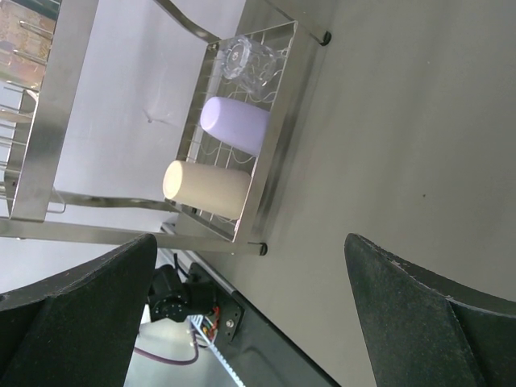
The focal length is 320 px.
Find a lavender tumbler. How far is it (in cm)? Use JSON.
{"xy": [235, 122], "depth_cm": 47.1}
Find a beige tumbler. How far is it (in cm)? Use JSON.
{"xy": [210, 189], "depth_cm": 48.0}
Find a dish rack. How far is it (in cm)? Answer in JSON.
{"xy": [27, 189], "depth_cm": 32.3}
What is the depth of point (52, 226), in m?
0.343
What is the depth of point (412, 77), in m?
0.412
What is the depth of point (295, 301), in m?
0.493
